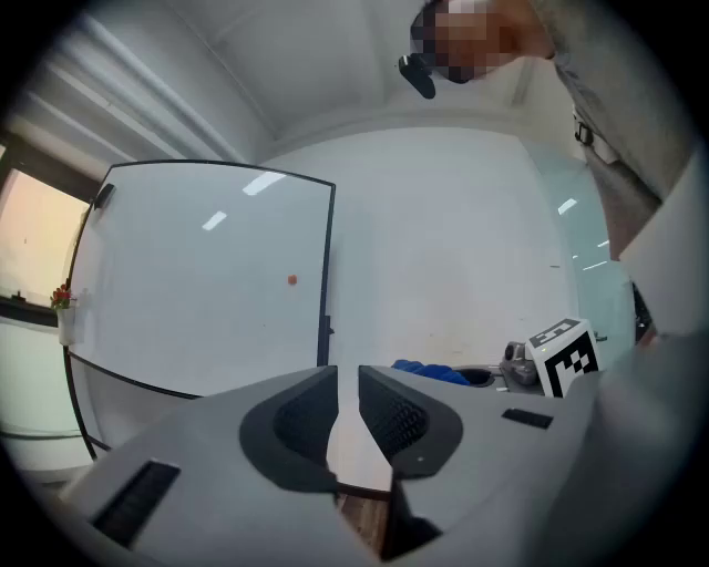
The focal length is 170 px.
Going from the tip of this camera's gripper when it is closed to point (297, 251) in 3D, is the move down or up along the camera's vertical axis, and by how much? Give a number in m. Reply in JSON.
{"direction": "up", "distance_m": 0.178}

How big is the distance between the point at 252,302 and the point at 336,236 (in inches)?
24.37

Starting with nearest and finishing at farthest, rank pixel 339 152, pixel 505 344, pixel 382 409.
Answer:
1. pixel 382 409
2. pixel 505 344
3. pixel 339 152

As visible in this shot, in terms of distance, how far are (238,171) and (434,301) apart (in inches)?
42.22

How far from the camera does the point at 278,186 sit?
0.608 m

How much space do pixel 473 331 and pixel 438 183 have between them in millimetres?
848

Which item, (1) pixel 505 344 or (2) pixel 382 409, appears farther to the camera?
(1) pixel 505 344

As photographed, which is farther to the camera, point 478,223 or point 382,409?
point 478,223

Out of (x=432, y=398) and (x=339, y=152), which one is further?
(x=339, y=152)

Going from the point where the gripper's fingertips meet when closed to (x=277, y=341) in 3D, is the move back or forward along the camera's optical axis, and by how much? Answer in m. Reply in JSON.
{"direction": "forward", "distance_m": 0.446}

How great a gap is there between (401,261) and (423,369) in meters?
0.729

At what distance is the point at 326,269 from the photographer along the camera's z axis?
65.8 centimetres

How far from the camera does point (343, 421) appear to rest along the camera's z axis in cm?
76.5

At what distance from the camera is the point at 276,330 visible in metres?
0.559

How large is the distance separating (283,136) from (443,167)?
1698 mm

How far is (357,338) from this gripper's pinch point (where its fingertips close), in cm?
78.3

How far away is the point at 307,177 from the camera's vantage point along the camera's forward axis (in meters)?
0.662

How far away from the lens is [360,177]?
3.275 ft

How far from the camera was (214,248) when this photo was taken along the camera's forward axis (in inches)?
19.36

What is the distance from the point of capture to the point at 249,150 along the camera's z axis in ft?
3.989

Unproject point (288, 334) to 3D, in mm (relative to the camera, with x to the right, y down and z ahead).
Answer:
(-241, 186, 575)

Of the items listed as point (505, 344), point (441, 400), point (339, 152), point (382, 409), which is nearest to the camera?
point (441, 400)

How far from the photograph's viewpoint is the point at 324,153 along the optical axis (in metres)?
1.147

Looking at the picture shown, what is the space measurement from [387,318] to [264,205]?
758mm

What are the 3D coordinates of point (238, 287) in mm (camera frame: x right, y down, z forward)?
(-406, 11, 520)

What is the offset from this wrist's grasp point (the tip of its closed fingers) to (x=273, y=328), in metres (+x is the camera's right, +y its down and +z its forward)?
(-0.299, 0.105, 0.445)

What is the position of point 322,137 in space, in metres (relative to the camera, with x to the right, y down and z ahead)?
(-0.283, -1.318, 1.207)
